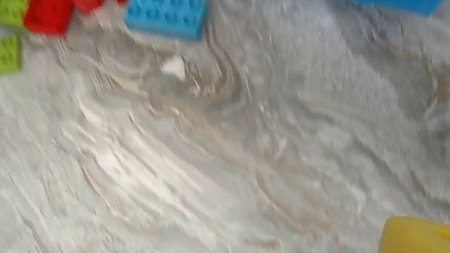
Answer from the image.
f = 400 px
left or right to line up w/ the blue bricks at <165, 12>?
left
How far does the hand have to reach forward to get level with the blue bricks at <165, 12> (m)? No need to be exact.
0.25 m
